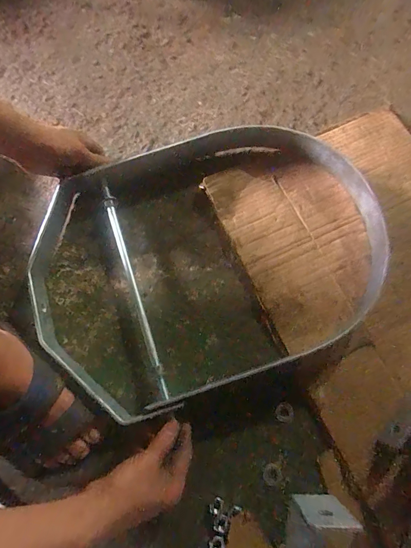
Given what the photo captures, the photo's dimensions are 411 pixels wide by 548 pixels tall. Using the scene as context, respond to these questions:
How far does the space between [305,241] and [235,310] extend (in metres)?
0.16

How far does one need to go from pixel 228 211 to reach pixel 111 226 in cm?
19.0

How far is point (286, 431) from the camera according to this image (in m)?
0.44

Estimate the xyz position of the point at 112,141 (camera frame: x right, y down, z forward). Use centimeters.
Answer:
(-16.7, -23.9, 57.0)

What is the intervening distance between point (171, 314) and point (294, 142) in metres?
0.34

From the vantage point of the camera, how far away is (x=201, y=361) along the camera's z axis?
0.46 meters

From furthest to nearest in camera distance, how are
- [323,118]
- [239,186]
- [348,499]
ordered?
[323,118] > [239,186] > [348,499]

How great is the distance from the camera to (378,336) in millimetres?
458

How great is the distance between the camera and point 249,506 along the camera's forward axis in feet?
1.33

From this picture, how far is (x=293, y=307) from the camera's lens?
0.47m

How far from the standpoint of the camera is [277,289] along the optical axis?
483mm

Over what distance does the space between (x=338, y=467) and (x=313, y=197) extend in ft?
1.30

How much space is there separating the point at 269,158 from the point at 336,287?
0.24 meters

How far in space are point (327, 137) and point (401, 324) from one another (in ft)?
1.13

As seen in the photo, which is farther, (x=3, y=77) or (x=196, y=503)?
(x=3, y=77)

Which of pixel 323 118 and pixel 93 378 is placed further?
pixel 323 118

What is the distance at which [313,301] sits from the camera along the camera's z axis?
47.4cm

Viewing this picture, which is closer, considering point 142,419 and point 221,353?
point 142,419

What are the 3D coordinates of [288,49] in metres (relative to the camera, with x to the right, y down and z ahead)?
(0.167, -0.452, 0.637)

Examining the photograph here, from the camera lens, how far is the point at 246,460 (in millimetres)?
429

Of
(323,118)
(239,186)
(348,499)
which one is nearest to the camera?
(348,499)

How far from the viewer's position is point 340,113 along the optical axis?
0.59m

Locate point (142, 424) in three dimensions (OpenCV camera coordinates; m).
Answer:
(-0.084, 0.201, 0.421)
